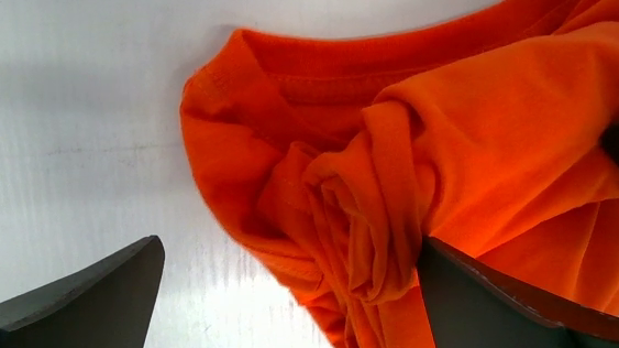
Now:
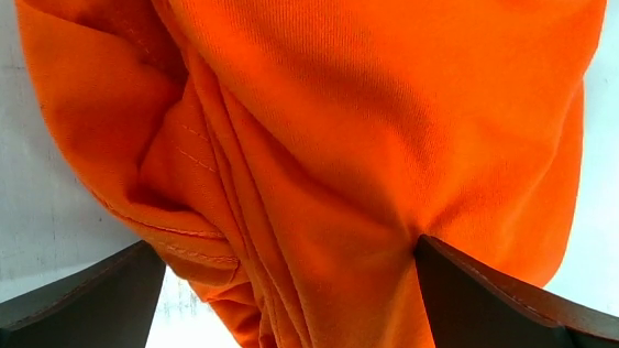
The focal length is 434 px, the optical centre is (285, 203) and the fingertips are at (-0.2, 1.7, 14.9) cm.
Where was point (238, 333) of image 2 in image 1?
[327, 333]
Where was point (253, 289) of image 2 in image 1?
[336, 297]
